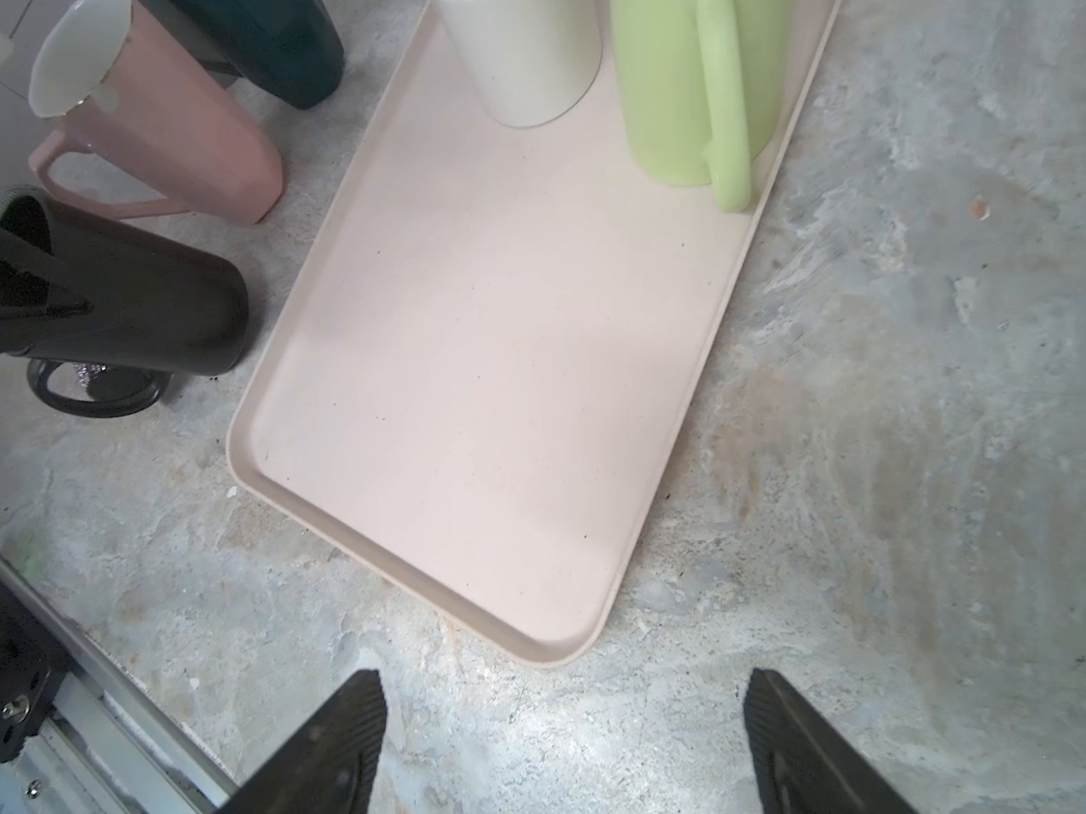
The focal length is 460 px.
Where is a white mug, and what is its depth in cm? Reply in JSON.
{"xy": [527, 40], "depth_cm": 24.6}
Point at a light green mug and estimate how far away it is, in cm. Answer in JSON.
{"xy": [697, 40], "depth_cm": 18.4}
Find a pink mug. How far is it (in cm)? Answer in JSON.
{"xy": [127, 94], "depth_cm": 25.7}
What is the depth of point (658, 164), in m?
0.250
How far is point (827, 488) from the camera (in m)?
0.208
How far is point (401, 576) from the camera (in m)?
0.249
